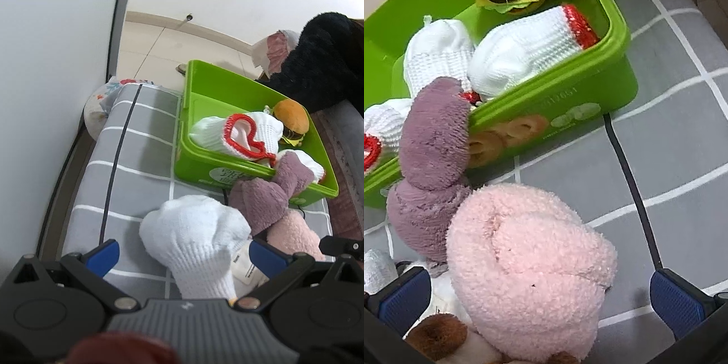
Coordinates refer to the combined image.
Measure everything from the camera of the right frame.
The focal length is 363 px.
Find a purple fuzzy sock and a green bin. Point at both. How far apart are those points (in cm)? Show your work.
Purple fuzzy sock: pixel (434, 146), depth ≈ 18.9 cm
Green bin: pixel (566, 102), depth ≈ 20.2 cm
Difference across the image ≈ 7.7 cm
Depth difference = 20.2 − 18.9 = 1.3 cm
Distance = √(difference across the image² + depth difference²) = √(7.7² + 1.3²) = 7.8 cm
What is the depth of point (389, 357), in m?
0.060
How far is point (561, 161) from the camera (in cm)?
23.0
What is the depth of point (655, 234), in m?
0.188
